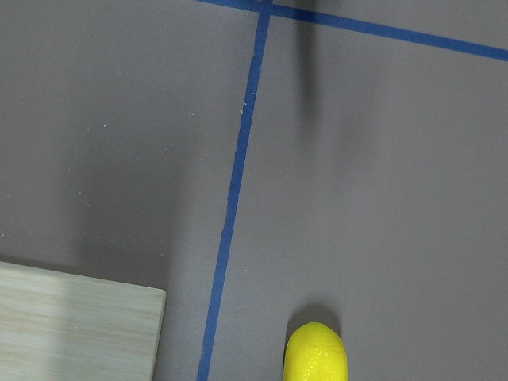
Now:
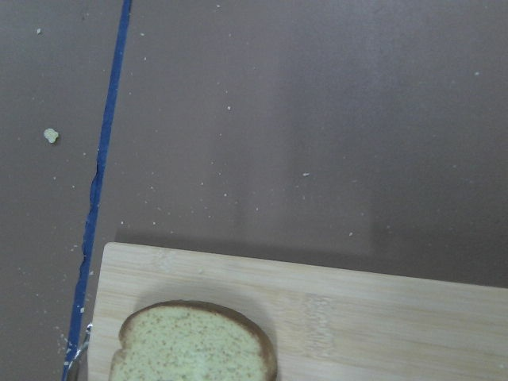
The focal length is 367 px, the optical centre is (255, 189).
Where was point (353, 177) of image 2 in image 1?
[6, 192]
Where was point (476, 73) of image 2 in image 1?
[103, 125]
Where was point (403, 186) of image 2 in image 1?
[41, 204]
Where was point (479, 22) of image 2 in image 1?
[111, 84]
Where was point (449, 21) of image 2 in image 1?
[90, 79]
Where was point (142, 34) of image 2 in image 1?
out of view
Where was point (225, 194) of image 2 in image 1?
out of view
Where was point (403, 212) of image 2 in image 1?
[39, 222]
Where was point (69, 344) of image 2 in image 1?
out of view
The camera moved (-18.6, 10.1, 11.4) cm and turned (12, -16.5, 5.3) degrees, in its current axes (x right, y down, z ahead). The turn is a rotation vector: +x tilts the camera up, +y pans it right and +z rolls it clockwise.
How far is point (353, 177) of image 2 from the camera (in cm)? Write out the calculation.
Match in image 1: (6, 192)
Lens distortion: small
Corrected for the turn = (6, 192) rotated by (-12, 16.5, -5.3) degrees = (138, 281)
Shift in x = 138 - 353 = -215 px
Pixels from centre = 138 - 255 = -117 px
Depth = (focal length × move right - pixels from centre × move ahead) / shift = (367 × (-18.6) - (-117) × 11.4) / (-215) = (-6826.2 - (-1333.8)) / (-215) = -5492.4 / (-215) = 25.5 cm
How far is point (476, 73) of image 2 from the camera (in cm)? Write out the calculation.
Match in image 1: (103, 125)
Lens distortion: small
Corrected for the turn = (103, 125) rotated by (-12, 16.5, -5.3) degrees = (216, 213)
Shift in x = 216 - 476 = -260 px
Pixels from centre = 216 - 255 = -39 px
Depth = (focal length × move right - pixels from centre × move ahead) / shift = (367 × (-18.6) - (-39) × 11.4) / (-260) = (-6826.2 - (-444.6)) / (-260) = -6381.6 / (-260) = 24.5 cm
